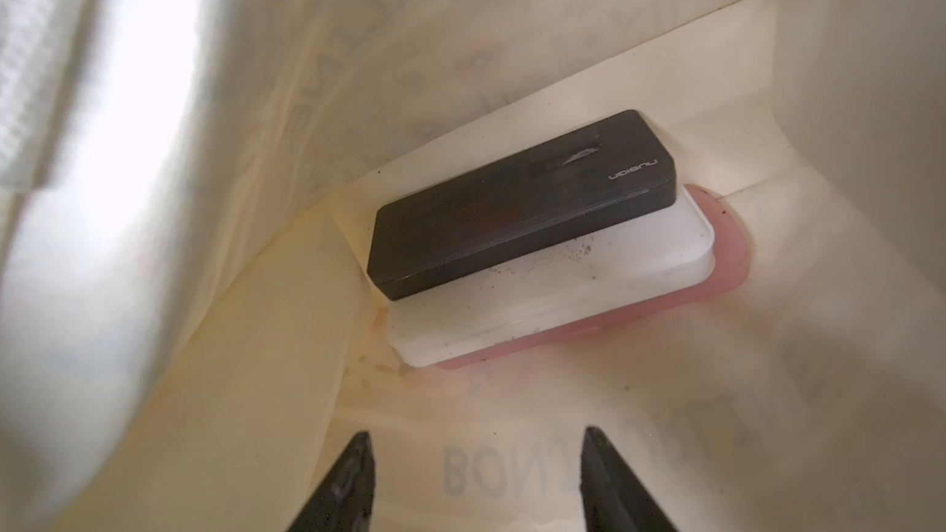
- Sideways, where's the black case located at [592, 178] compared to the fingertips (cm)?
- 7.4cm to the right to line up with the black case located at [592, 178].
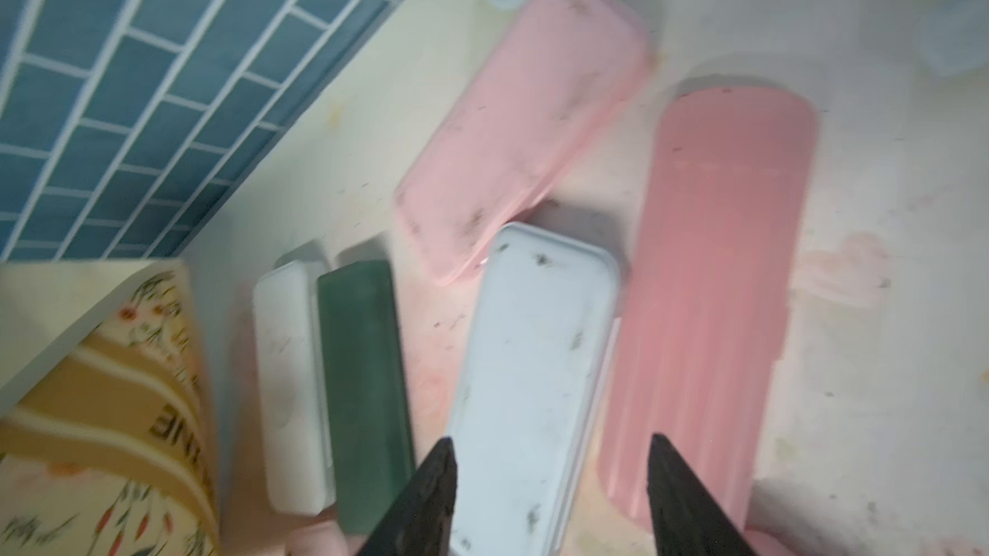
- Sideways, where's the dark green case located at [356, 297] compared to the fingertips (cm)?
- 15.3cm to the left to line up with the dark green case located at [356, 297].
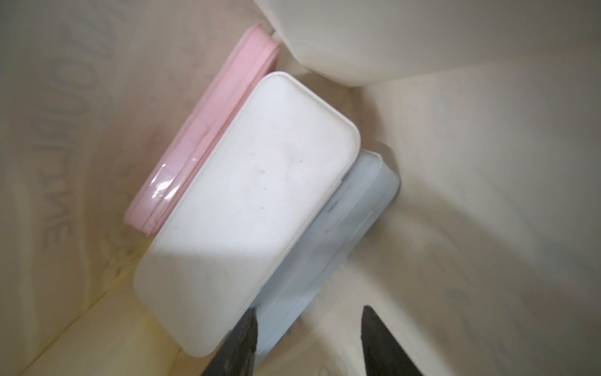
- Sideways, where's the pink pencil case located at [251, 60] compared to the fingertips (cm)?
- 3.9cm to the left to line up with the pink pencil case located at [251, 60].
